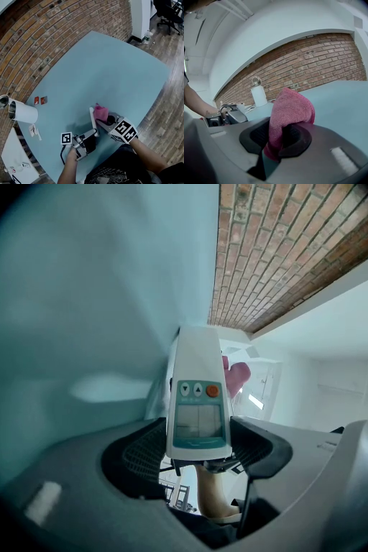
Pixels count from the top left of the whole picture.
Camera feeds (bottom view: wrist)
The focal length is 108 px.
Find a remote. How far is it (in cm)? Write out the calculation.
Pixel: (197, 400)
Opposite edges: (169, 396), (227, 392)
Size in the image = √((227 − 169)² + (396 − 392)²) = 58 px
True size ≈ 5.2 cm
Depth = focal length × true size ÷ size in the image = 108 × 5.2 ÷ 58 = 9.7 cm
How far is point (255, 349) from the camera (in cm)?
154.7
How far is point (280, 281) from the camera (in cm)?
47.7
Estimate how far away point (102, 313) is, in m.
0.039
